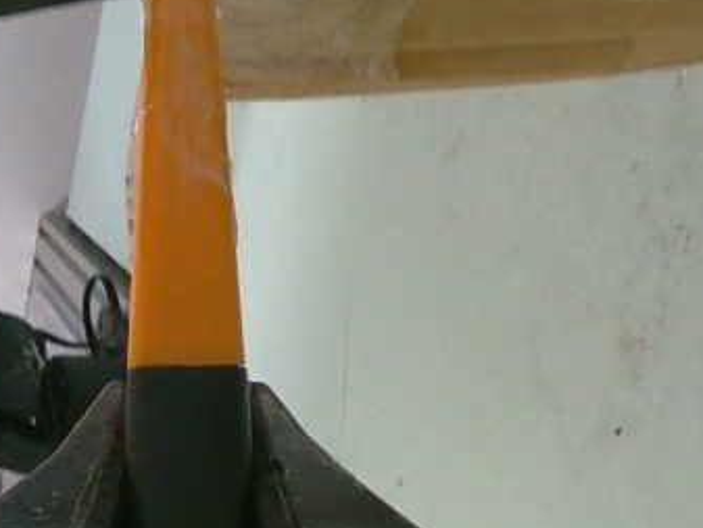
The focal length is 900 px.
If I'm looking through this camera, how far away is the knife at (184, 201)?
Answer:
11.7 centimetres
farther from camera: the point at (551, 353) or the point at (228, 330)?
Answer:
The point at (551, 353)
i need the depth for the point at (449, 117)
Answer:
36.8 centimetres
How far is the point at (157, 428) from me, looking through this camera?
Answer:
10.0 centimetres
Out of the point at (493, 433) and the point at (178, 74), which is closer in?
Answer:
The point at (178, 74)
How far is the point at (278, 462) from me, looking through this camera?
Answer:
10.2 centimetres
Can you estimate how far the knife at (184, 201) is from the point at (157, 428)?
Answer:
3.2 centimetres
